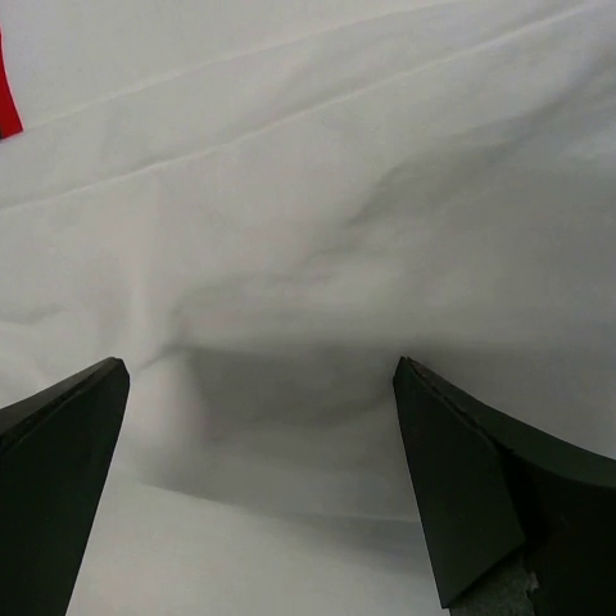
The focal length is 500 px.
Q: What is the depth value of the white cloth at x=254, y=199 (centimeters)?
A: 15
